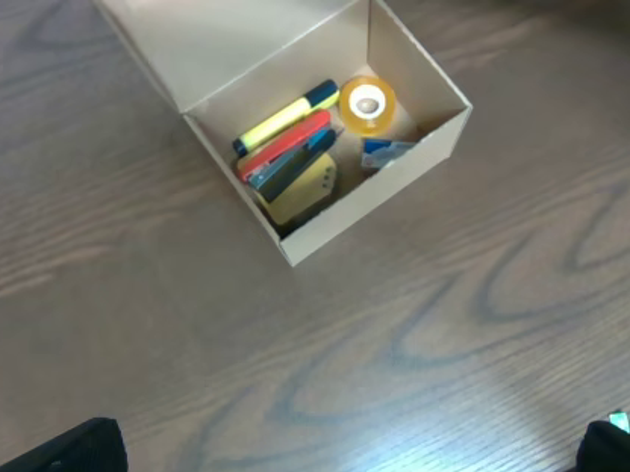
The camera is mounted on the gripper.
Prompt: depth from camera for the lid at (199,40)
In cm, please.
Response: About 41 cm

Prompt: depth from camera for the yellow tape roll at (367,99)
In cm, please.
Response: About 49 cm

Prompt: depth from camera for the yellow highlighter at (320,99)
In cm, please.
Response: About 47 cm

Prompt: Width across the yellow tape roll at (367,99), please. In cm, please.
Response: About 6 cm

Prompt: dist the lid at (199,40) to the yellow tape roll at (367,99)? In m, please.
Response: About 0.16 m

